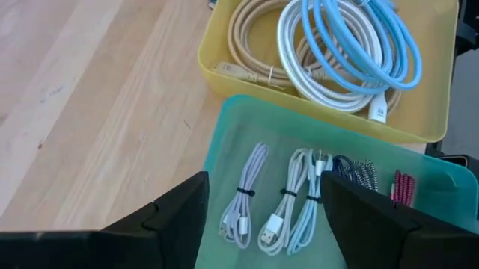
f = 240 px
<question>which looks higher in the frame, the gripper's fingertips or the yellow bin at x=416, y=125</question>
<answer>In the frame, the yellow bin at x=416, y=125 appears higher than the gripper's fingertips.</answer>
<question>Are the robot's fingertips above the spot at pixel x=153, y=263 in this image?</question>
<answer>Yes.</answer>
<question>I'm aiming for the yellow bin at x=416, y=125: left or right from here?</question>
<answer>Right, judging by the image.</answer>
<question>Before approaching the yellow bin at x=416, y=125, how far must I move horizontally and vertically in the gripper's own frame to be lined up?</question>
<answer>Go 19.2 centimeters right and 2.7 centimeters down.</answer>
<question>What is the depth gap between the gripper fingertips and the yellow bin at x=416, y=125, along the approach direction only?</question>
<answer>The yellow bin at x=416, y=125: 17.0 centimeters.</answer>
